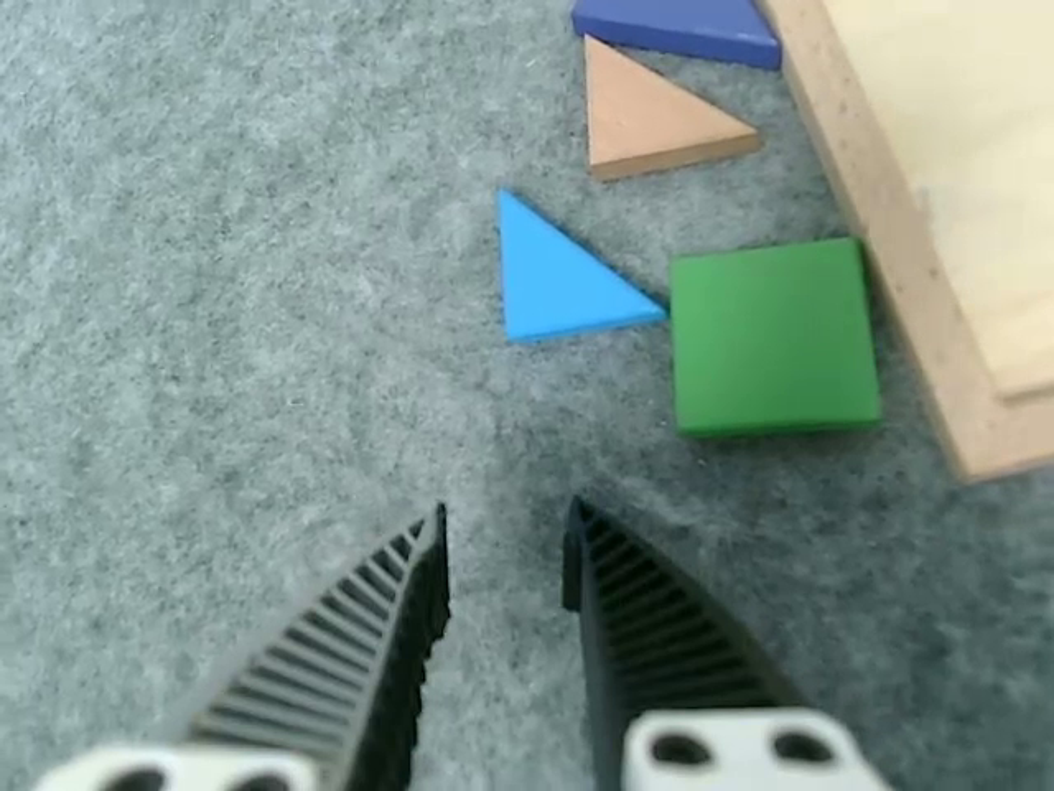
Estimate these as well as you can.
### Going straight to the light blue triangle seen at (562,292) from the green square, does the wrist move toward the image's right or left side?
left

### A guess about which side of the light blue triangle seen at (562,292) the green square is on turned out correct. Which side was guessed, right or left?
right

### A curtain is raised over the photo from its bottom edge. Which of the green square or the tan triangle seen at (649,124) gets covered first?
the green square

